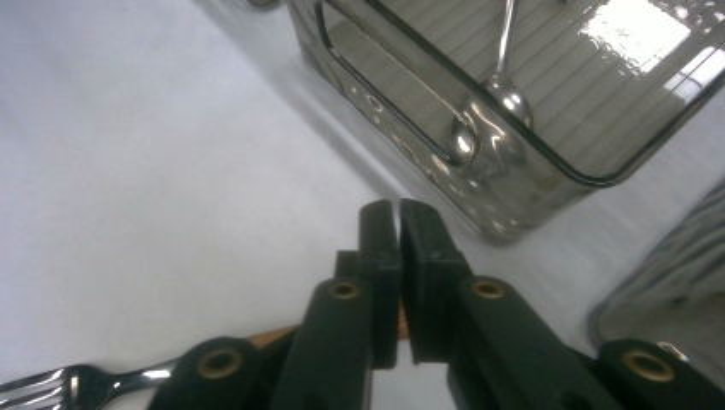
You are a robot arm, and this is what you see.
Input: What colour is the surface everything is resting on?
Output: White
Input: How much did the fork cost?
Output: I can't tell the fork's price from the photo.
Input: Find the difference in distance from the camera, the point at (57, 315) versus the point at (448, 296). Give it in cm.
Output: Around 8.8 centimetres, I think.
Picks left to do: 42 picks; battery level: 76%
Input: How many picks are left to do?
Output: There are 42 picks left to do.
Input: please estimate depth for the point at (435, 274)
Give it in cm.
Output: The point at (435, 274) sits about 7.5 centimetres away.
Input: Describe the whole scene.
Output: A dark gripper reaches in over a white surface, with a fork partly visible at the lower left. A see-through container with a metal spoon inside sits at the top, and part of another greyish, shiny object shows at the right edge.
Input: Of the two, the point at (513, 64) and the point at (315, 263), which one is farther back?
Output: That's the point at (513, 64).
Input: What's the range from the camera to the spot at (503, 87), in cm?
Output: Depth: 18.8 centimetres.
